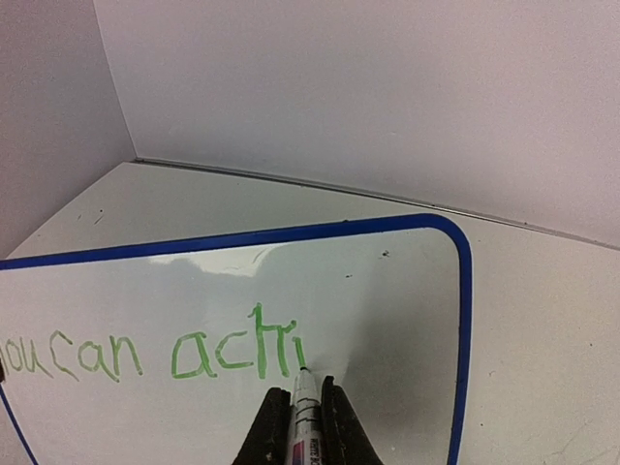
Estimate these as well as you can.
the spot at (x=248, y=262) to the clenched marker seen at (x=304, y=392) straight line ... 0.059 m.
true distance the spot at (x=520, y=329) to the spot at (x=536, y=202) ... 0.224 m.
farther from lens, the spot at (x=202, y=133) or the clenched marker seen at (x=304, y=392) ... The spot at (x=202, y=133).
the spot at (x=248, y=262) observed depth ... 0.132 m.
